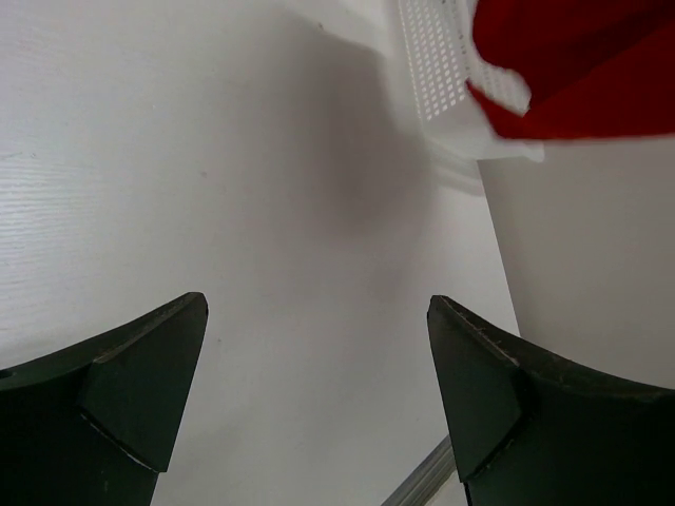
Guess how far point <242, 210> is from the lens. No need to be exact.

around 312 mm

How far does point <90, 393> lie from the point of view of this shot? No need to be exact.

around 80 mm

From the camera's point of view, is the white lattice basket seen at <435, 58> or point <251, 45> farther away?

the white lattice basket seen at <435, 58>

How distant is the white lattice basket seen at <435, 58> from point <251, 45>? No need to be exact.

around 305 mm

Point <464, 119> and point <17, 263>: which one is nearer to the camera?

point <17, 263>

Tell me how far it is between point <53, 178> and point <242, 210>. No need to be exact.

around 124 mm

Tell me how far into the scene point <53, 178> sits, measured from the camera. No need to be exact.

around 219 mm

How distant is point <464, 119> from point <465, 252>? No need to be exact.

around 191 mm

